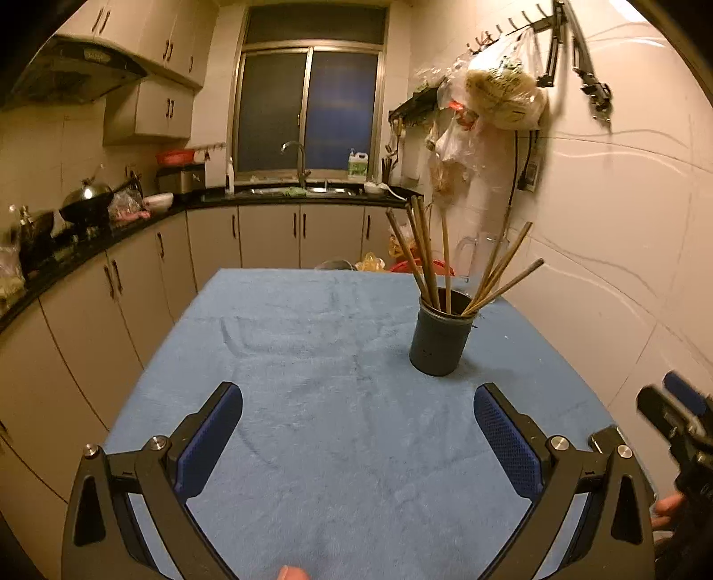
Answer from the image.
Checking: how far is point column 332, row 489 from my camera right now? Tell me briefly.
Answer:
Around 20.8 centimeters.
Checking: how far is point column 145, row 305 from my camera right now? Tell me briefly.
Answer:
Around 100.8 centimeters.
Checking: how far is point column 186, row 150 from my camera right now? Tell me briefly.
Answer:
Around 145.2 centimeters.
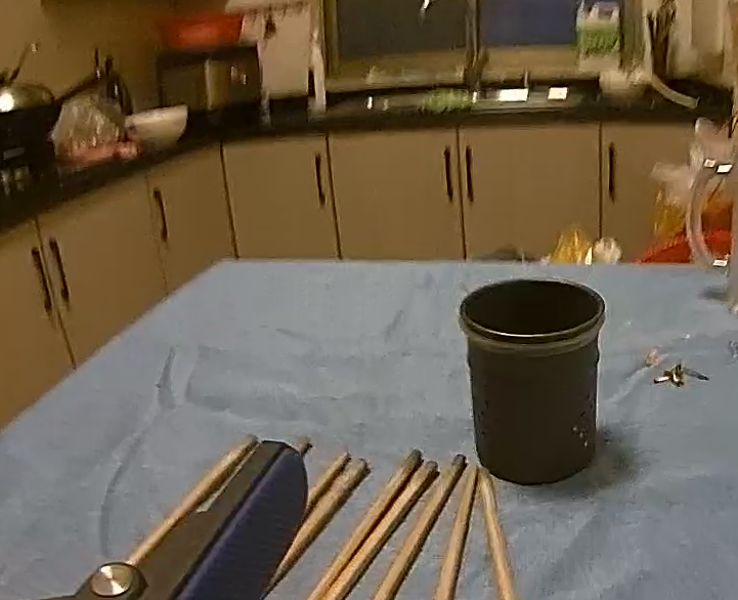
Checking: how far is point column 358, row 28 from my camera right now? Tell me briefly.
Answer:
Around 217.5 centimeters.
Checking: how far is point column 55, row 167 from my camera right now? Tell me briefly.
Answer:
Around 146.6 centimeters.
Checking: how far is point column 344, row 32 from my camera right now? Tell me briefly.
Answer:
Around 219.7 centimeters.
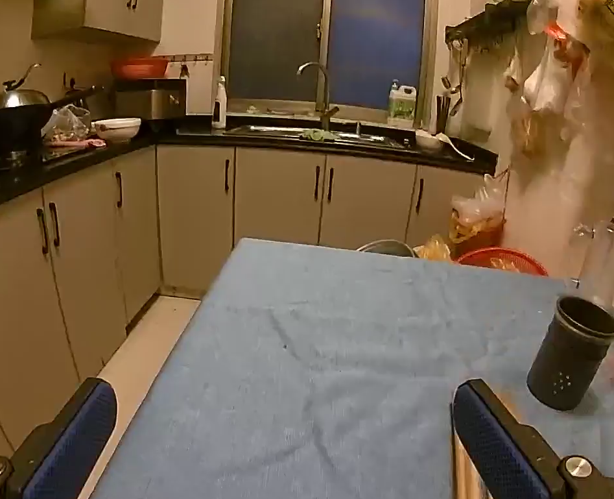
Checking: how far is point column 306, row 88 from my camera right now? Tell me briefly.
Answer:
Around 204.9 centimeters.
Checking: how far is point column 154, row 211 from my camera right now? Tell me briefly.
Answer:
Around 164.2 centimeters.
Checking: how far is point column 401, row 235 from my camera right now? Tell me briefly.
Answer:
Around 165.1 centimeters.
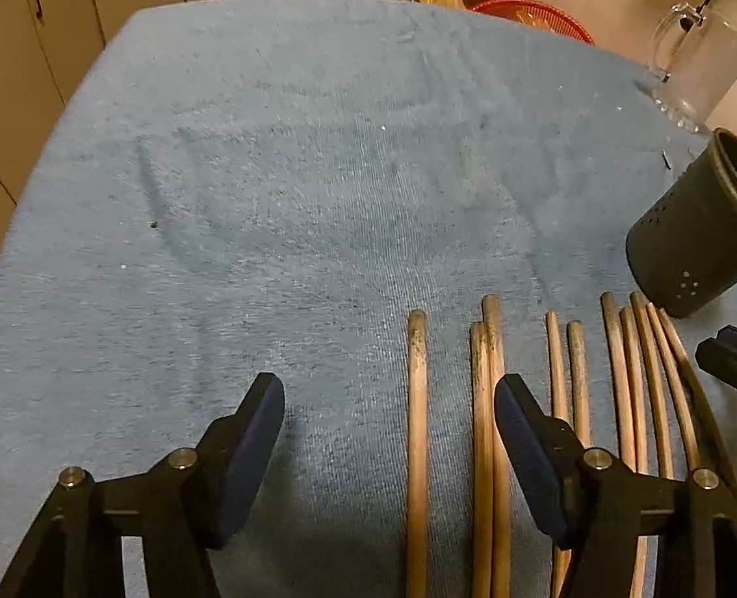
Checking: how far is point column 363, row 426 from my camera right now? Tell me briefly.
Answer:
Around 15.5 centimeters.
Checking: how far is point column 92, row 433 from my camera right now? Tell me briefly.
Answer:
Around 13.4 centimeters.
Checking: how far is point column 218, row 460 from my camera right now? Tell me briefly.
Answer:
Around 7.9 centimeters.
